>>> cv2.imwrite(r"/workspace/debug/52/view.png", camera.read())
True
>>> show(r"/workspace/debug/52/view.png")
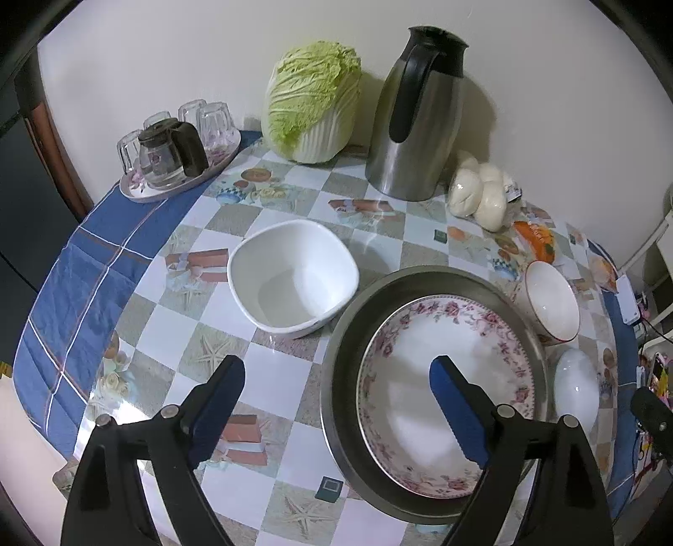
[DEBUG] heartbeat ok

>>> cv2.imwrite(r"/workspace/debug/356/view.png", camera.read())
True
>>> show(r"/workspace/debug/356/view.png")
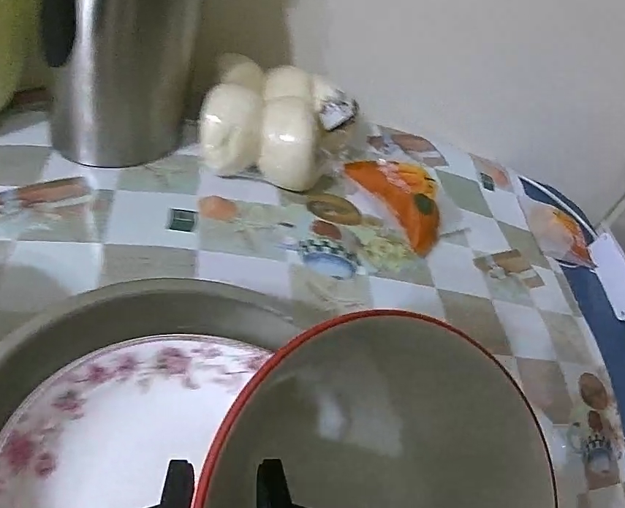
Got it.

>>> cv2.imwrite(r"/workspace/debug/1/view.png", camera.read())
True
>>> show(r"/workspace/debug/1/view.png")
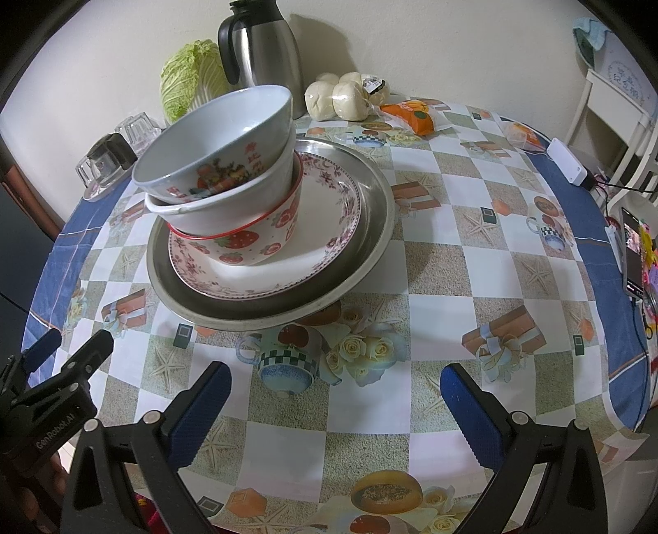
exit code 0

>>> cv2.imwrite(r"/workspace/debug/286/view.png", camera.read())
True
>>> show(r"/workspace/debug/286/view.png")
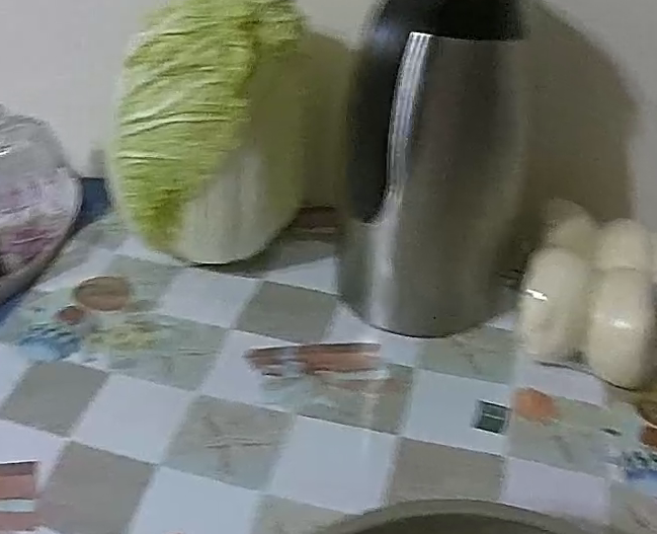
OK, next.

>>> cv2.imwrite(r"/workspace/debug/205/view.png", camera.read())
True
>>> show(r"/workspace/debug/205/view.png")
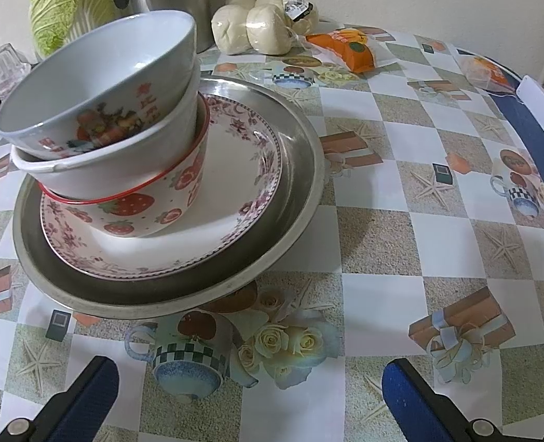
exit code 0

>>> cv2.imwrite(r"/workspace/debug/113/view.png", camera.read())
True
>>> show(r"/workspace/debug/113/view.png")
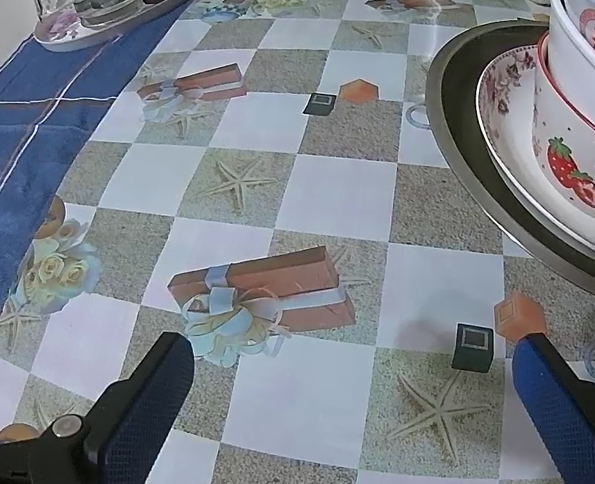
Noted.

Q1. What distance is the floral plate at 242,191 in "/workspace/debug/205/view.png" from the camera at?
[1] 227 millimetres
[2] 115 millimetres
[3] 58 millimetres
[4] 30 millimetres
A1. 1

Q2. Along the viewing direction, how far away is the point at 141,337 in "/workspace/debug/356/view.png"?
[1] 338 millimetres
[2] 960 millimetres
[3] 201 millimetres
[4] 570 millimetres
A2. 3

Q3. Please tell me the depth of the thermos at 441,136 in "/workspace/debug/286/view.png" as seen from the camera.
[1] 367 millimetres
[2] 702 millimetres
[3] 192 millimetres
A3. 1

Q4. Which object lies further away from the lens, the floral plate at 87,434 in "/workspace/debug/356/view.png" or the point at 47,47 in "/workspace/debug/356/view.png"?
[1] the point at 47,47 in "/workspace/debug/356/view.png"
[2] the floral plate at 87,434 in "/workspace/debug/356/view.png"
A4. 1

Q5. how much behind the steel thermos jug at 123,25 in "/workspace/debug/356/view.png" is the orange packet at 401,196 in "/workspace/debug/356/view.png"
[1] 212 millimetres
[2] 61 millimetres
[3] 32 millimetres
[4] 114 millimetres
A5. 4

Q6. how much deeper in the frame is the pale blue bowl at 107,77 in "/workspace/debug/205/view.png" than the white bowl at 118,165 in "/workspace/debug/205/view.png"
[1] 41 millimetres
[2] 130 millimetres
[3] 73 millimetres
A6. 1

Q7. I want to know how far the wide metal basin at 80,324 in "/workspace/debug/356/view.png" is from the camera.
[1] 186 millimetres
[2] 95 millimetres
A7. 1

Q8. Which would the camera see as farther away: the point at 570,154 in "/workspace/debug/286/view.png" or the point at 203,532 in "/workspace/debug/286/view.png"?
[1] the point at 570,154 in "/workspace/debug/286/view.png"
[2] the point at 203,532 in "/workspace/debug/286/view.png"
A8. 1

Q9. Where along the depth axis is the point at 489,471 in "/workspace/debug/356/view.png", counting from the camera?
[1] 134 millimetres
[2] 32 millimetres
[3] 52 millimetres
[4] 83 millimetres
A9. 1

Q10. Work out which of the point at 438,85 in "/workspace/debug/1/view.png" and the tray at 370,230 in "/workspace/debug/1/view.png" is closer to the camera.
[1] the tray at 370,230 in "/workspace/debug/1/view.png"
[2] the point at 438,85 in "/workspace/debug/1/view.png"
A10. 1

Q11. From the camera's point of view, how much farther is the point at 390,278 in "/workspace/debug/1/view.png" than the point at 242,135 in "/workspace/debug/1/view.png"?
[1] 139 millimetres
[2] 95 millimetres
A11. 1

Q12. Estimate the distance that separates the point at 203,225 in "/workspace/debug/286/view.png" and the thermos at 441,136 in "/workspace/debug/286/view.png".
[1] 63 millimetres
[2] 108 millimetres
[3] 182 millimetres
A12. 3

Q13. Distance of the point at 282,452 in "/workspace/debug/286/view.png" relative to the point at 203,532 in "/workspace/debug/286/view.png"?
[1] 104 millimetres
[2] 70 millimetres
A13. 2

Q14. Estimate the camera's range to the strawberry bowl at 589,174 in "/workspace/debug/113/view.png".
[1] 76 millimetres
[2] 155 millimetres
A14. 2

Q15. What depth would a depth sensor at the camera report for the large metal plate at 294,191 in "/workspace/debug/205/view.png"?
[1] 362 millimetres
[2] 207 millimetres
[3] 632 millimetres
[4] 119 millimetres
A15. 2

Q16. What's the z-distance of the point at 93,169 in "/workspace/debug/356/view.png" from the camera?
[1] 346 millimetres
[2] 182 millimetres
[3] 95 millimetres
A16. 1

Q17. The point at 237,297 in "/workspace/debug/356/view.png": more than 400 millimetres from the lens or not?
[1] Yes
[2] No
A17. 2

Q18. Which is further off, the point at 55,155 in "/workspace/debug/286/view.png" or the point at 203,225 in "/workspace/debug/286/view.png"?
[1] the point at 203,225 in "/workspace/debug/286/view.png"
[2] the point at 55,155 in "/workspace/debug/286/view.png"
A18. 2

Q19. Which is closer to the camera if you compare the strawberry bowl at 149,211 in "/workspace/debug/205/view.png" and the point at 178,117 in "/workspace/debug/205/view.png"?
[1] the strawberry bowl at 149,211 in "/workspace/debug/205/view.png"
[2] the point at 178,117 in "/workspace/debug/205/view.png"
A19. 2

